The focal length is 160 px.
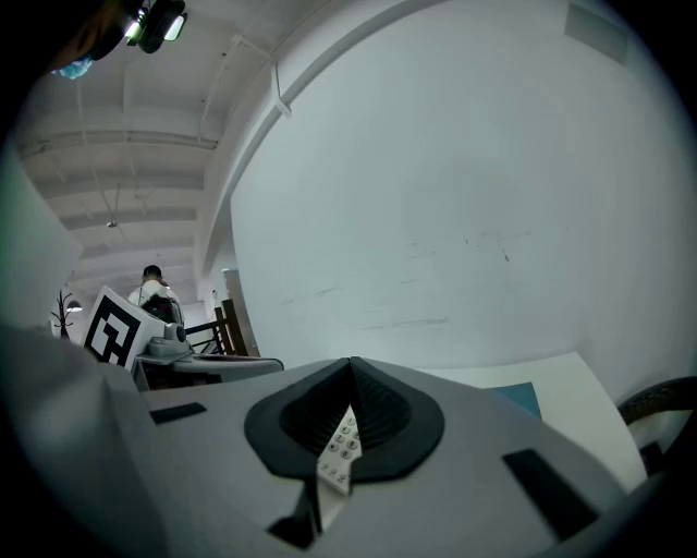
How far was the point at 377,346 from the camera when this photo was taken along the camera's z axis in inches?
20.36

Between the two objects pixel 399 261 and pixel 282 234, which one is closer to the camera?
pixel 399 261

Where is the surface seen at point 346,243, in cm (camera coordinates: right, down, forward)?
(-0.9, -11.3, 54.2)

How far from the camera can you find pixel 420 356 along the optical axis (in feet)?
1.408

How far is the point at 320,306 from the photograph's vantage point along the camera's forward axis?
2.172 ft

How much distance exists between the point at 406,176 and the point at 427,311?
0.370m

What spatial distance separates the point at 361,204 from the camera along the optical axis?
0.490 meters

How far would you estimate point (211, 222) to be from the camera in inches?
71.95

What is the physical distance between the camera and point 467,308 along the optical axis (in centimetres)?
34.6

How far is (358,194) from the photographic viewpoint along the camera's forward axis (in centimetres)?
49.0

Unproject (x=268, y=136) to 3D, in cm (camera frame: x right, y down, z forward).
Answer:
(-53.5, -92.8, 82.0)

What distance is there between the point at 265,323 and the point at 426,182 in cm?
118.4

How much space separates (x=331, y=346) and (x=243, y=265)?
1026mm

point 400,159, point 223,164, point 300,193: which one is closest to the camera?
point 400,159

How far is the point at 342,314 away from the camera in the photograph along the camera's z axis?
0.593 m

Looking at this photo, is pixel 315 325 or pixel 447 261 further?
pixel 315 325

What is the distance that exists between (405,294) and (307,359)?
62.6 cm
